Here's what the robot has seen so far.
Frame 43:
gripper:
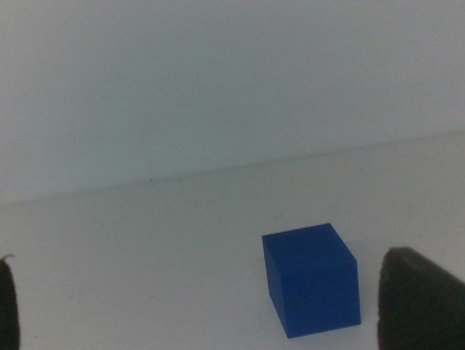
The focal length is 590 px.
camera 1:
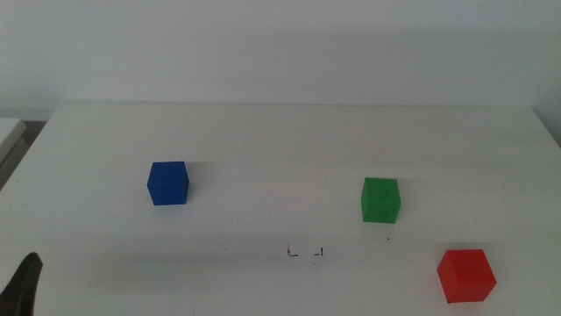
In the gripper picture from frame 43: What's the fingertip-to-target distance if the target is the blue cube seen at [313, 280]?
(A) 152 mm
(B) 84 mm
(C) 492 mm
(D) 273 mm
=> (D) 273 mm
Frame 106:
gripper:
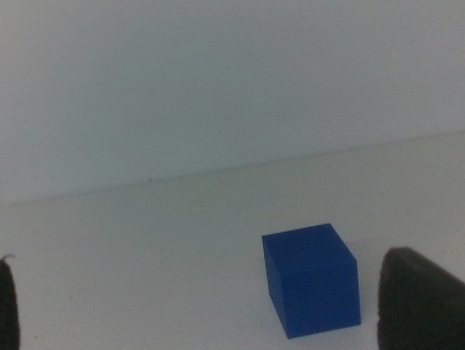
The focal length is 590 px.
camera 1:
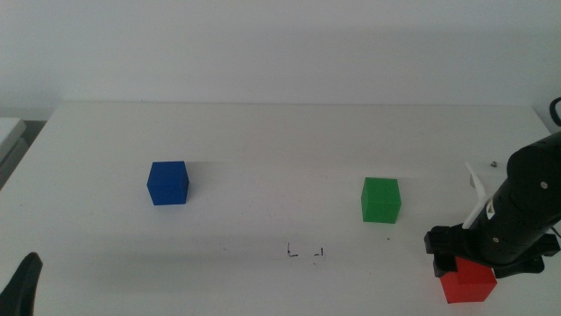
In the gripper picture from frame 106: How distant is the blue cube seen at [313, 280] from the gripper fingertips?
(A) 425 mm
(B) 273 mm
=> (B) 273 mm
